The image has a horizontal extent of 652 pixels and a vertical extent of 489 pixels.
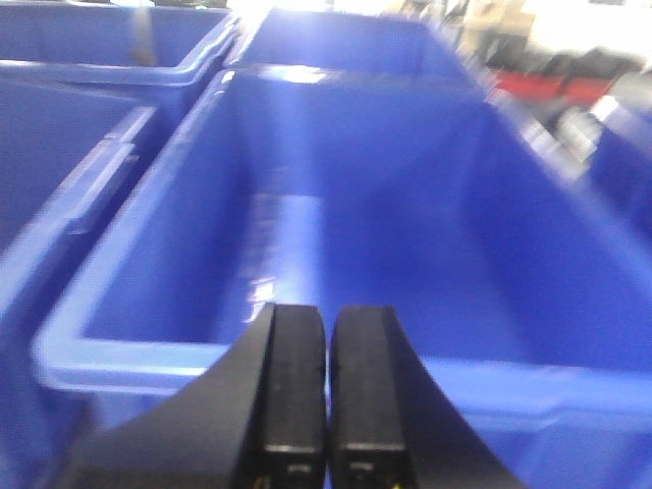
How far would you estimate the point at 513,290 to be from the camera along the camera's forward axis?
0.50 metres

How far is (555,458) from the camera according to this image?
26.3 cm

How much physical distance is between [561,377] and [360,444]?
8.31 inches

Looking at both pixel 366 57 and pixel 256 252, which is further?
pixel 366 57

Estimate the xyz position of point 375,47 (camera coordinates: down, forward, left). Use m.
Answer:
(-0.347, 0.999, -0.120)

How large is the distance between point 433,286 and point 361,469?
49.1 centimetres

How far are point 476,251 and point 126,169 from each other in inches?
15.77

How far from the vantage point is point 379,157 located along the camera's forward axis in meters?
0.65

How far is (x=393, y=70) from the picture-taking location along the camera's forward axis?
1.01m

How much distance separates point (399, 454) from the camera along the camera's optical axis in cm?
7.0

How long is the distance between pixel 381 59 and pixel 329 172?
1.458ft

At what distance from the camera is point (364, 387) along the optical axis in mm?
85

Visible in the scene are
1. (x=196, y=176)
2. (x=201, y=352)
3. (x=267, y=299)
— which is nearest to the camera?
(x=201, y=352)

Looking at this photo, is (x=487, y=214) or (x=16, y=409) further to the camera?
(x=487, y=214)

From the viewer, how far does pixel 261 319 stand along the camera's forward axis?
4.25 inches

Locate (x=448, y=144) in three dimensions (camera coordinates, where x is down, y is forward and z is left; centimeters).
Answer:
(-9.9, 63.6, -16.9)

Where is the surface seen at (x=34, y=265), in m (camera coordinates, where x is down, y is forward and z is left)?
(0.025, 0.294, 0.163)

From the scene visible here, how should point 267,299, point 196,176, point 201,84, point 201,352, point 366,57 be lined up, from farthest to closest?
point 366,57 > point 201,84 > point 267,299 > point 196,176 > point 201,352

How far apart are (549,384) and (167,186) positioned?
0.909 ft

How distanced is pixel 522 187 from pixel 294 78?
11.34 inches

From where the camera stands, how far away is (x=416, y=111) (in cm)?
62.0

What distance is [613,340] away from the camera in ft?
1.11
